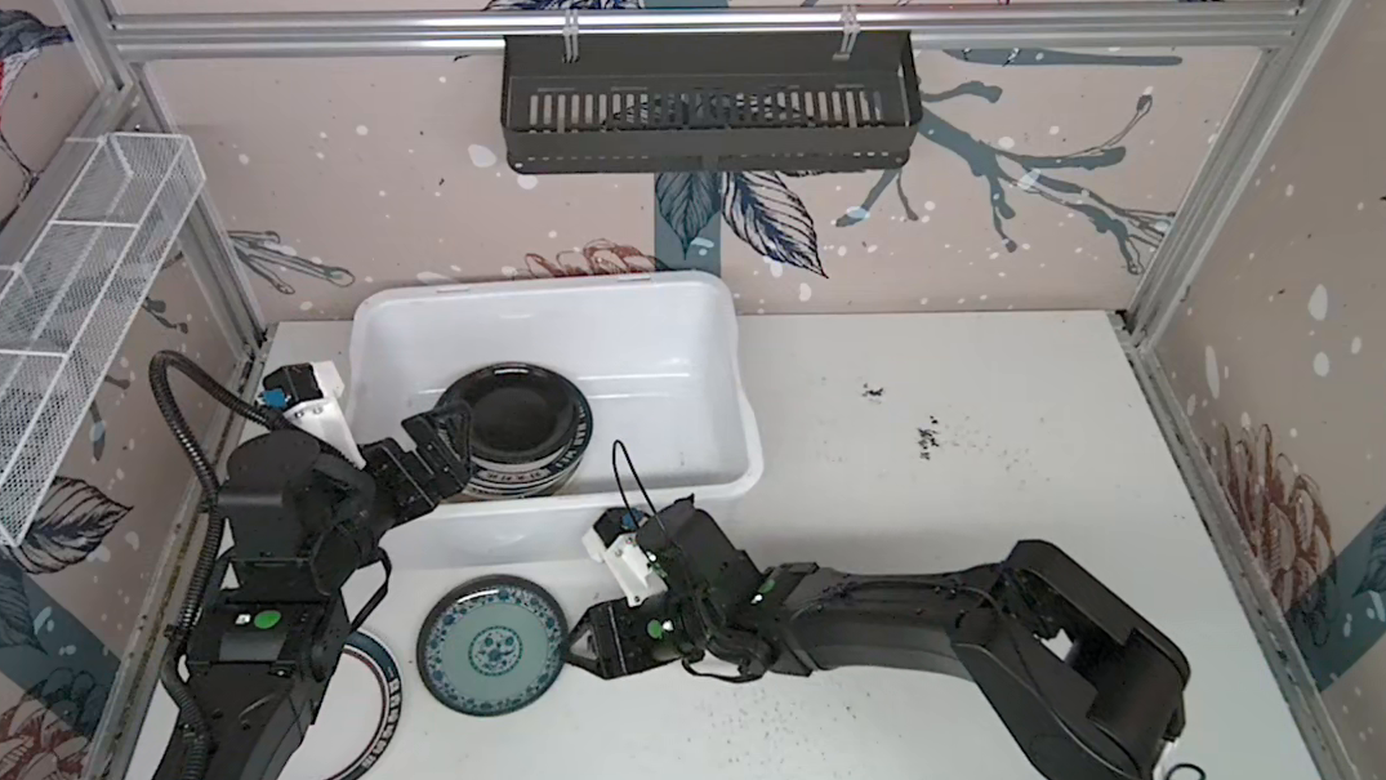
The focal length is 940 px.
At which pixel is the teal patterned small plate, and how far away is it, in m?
(491, 643), 0.951 m
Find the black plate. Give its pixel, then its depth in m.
(534, 402), 1.114 m
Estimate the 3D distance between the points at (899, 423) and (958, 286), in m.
0.225
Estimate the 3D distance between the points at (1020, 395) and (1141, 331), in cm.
24.9
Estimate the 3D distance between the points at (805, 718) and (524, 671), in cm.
27.9
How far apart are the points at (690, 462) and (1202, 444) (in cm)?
64.1
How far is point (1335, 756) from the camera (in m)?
0.928
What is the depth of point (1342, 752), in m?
0.926
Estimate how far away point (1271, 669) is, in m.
0.954
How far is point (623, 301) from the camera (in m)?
1.098
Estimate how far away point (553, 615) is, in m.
0.960
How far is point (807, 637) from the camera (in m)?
0.678
